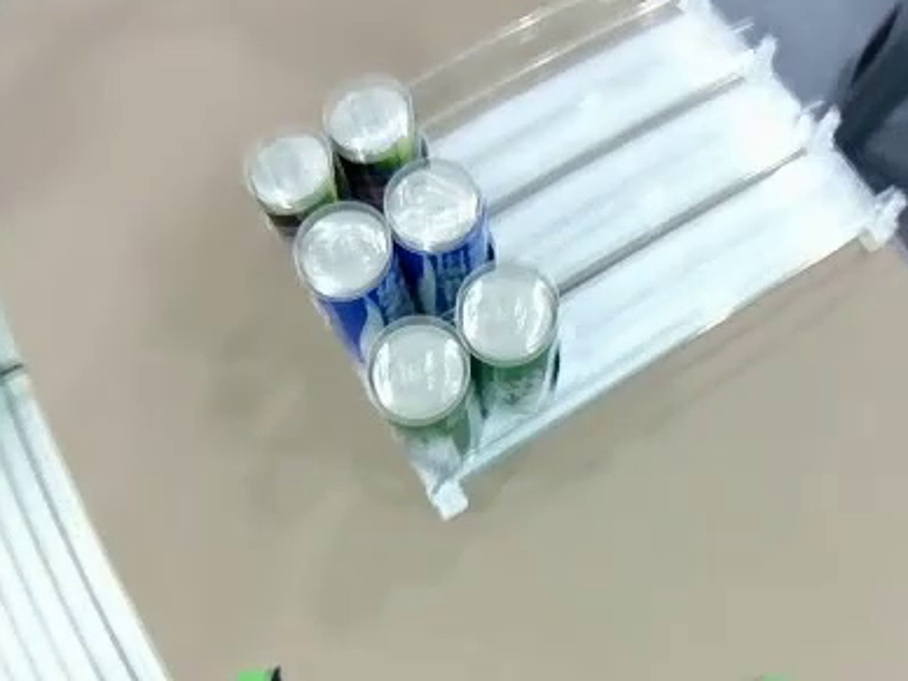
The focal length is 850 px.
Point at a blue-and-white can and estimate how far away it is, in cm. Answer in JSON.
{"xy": [342, 249], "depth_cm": 41.9}
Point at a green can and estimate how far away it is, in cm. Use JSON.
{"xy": [508, 303], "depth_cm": 41.4}
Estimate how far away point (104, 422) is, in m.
0.561
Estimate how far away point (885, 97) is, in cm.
124.1
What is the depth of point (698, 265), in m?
0.553
